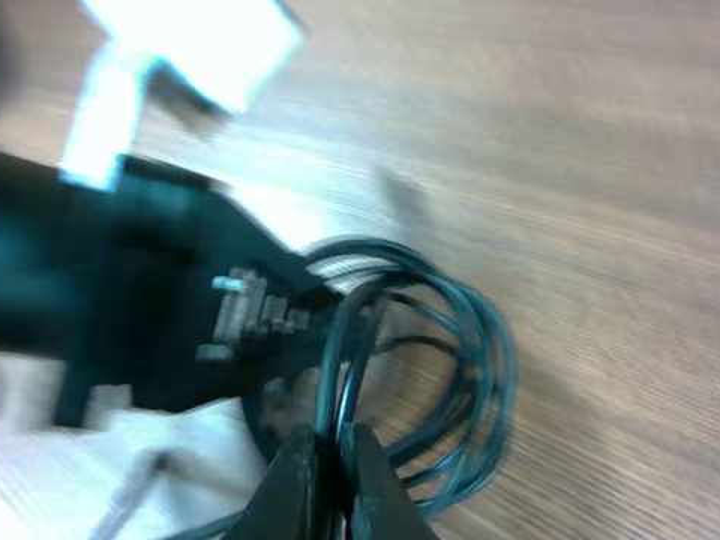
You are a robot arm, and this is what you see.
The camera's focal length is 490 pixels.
| the spot at pixel 552,104 vs the spot at pixel 533,375 closest | The spot at pixel 533,375 |
| the spot at pixel 17,114 vs the spot at pixel 240,158 closest | The spot at pixel 240,158 |
| estimated depth of the spot at pixel 461,347 | 231 mm |
